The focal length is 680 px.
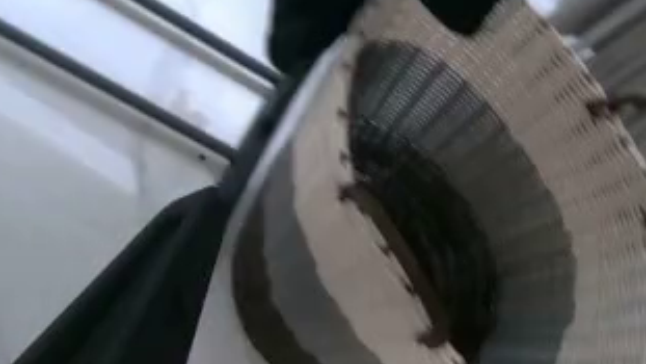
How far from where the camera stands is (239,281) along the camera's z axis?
40.35 inches

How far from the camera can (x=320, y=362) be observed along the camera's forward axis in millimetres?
924

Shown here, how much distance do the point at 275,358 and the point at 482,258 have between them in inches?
16.23

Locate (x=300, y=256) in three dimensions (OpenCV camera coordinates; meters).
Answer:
(-0.025, 0.089, 0.811)

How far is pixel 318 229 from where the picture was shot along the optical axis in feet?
2.45

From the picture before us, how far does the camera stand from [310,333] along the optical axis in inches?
34.57

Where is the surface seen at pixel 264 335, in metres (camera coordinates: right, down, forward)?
(-0.082, 0.225, 0.999)

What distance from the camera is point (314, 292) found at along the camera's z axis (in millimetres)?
802

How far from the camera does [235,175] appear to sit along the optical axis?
1.07 meters

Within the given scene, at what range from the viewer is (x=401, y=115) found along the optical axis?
3.733 ft

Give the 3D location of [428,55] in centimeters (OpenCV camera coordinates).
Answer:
(16.6, -19.6, 104.4)

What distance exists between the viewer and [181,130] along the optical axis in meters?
1.09

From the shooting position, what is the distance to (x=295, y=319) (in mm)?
892
